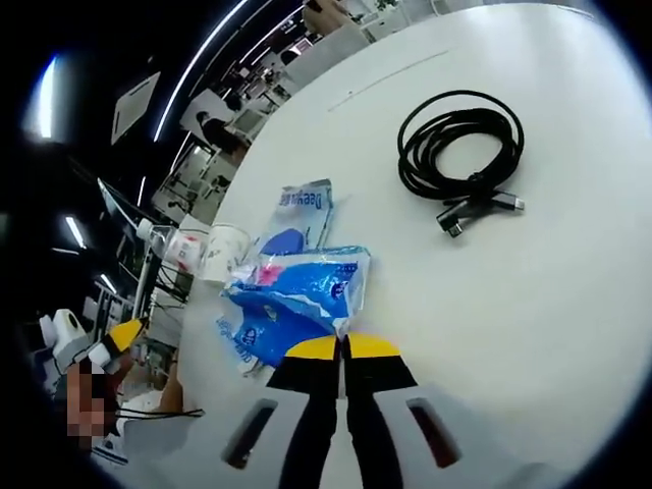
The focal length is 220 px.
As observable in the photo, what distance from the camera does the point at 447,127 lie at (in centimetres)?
16.0

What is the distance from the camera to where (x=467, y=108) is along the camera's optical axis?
0.530 ft

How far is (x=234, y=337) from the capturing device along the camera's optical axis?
0.19 m

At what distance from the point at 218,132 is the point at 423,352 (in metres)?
3.68

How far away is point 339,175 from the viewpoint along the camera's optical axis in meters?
0.24

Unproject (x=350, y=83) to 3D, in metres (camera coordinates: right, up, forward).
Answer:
(0.040, 0.383, 0.427)

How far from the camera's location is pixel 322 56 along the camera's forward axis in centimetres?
78.2

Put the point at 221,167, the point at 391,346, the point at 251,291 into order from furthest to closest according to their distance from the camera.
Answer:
the point at 221,167 > the point at 251,291 > the point at 391,346

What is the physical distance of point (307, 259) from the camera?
0.16m

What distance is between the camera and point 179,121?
364.4cm

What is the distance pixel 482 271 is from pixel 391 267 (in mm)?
63

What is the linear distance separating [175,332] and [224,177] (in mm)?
3347

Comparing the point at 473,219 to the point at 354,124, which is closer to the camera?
the point at 473,219

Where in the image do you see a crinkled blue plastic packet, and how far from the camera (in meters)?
(306, 290), 0.137 meters

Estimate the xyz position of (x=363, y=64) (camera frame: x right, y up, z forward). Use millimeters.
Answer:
(84, 512, 475)

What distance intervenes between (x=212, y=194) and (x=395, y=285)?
472.3 centimetres

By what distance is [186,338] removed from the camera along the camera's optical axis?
352 mm

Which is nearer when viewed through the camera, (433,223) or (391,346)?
(391,346)

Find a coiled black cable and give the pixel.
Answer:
(458, 148)
